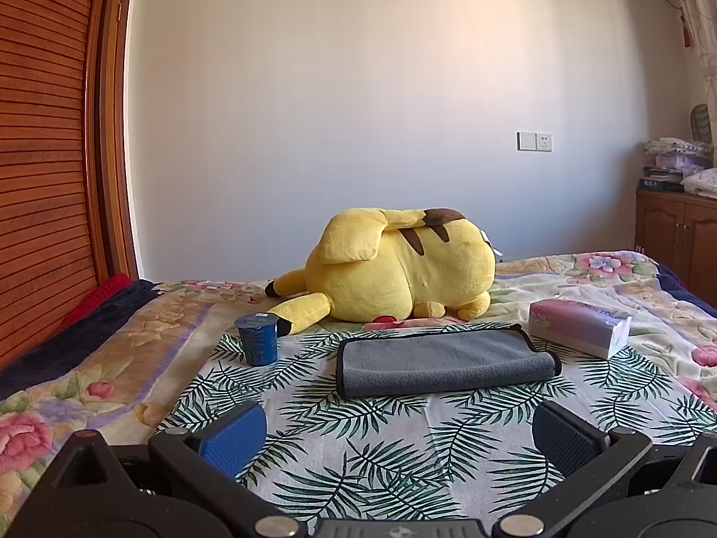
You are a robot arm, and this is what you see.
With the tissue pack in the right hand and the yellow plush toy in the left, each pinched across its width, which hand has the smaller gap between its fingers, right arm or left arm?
right arm
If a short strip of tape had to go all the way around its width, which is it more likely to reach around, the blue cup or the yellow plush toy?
the blue cup
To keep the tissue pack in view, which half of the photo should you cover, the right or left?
left
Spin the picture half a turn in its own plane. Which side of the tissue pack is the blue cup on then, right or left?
right
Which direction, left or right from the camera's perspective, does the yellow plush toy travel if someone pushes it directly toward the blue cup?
left
